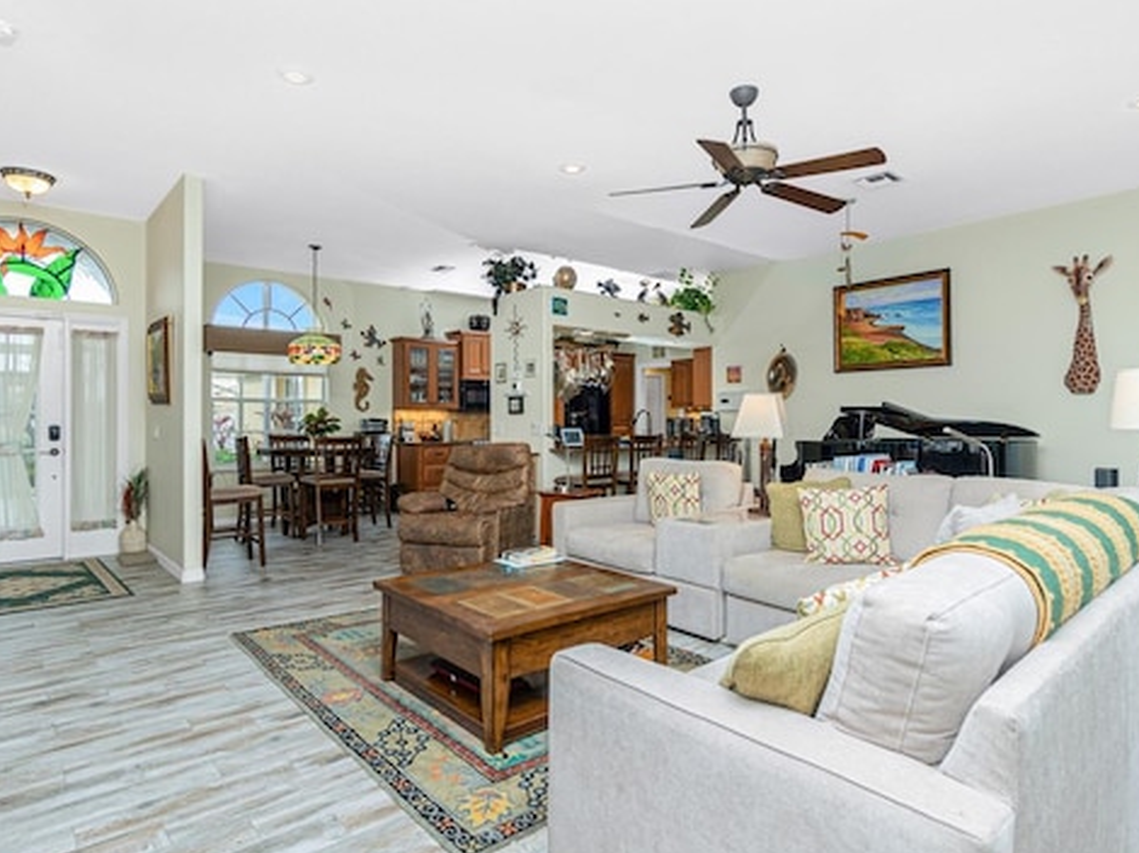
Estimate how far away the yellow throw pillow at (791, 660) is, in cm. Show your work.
Opposite edges: (838, 603), (807, 716)
True size ≈ 21.2 cm
Size in pixels = sqrt((838 - 807)^2 + (716 - 603)^2) = 117 px
Focal length ≈ 730 px
Depth = focal length * true size / size in pixels = 730 * 21.2 / 117 = 132.3 cm
